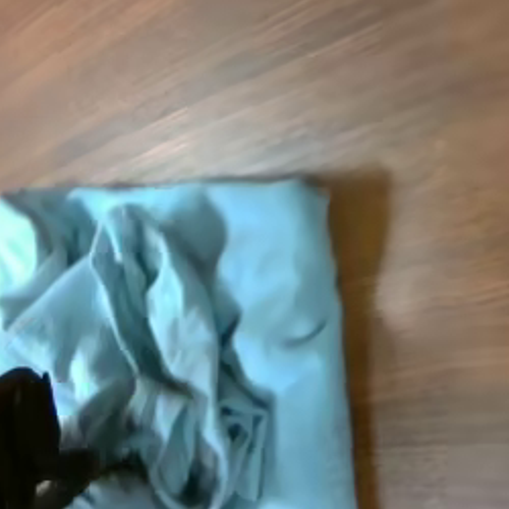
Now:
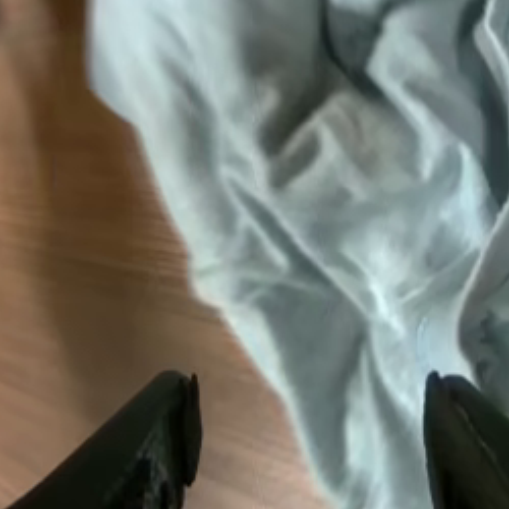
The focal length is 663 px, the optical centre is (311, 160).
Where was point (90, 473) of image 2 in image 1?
on the gripper
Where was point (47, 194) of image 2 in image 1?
out of view
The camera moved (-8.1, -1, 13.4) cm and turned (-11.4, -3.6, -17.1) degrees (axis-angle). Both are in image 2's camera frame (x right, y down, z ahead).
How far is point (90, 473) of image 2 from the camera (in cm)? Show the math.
Same point in image 1: it moves with the camera, so can't triangulate
Depth ≈ 6.2 cm
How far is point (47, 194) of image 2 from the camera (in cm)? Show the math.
Same point in image 1: out of view, so can't triangulate
Depth ≈ 33.1 cm
